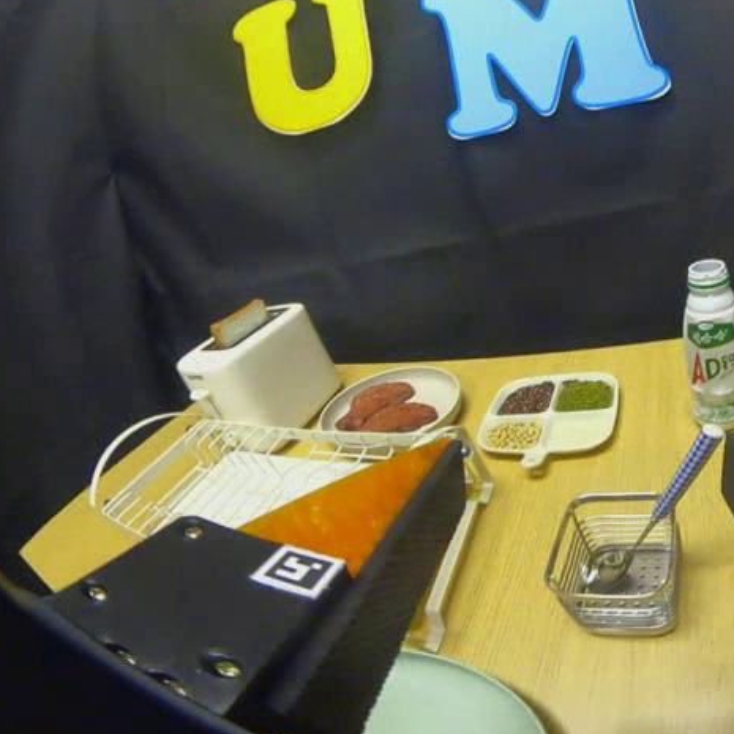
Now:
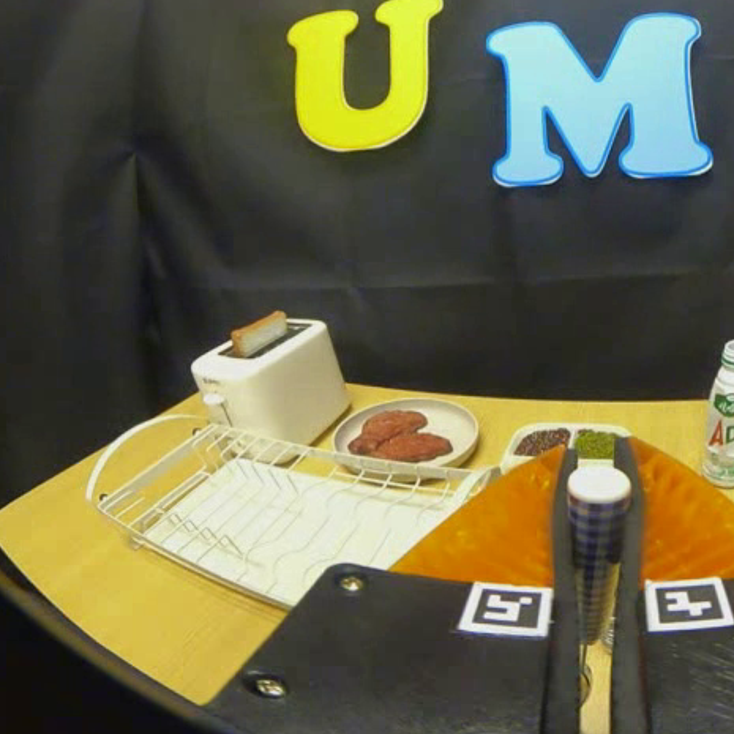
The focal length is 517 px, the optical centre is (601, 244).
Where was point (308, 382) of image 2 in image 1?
[291, 366]
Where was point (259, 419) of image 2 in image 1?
[246, 407]
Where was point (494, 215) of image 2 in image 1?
[457, 171]
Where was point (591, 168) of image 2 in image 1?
[545, 107]
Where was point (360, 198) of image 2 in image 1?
[325, 177]
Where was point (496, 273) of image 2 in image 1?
[468, 231]
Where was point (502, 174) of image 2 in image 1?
[457, 128]
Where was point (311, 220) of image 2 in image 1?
[283, 205]
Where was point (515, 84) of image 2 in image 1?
[456, 37]
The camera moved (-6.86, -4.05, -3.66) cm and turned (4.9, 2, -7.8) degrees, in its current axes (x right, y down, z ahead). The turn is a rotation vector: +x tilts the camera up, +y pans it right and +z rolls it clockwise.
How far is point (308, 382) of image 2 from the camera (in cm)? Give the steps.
Same point in image 1: (291, 366)
Lens distortion: too large to triangulate
Depth by eye ≈ 61.7 cm
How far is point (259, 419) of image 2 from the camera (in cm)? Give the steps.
Same point in image 1: (246, 407)
Lens distortion: too large to triangulate
Depth by eye ≈ 50.3 cm
